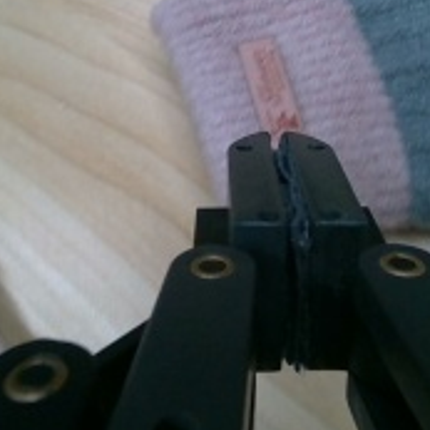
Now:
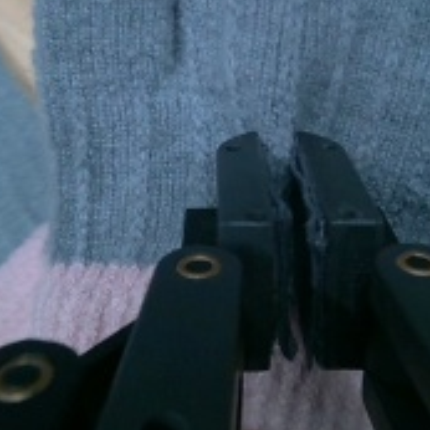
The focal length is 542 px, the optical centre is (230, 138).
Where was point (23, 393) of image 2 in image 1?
on the gripper
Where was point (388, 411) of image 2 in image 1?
on the gripper
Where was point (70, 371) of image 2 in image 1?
on the gripper
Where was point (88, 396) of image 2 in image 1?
on the gripper
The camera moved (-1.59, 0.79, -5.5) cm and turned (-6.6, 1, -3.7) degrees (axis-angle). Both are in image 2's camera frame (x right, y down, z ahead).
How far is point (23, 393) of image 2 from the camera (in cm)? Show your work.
Match in image 1: it moves with the camera, so can't triangulate
Depth by eye ≈ 5.3 cm
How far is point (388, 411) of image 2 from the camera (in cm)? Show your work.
Match in image 1: it moves with the camera, so can't triangulate
Depth by eye ≈ 6.7 cm
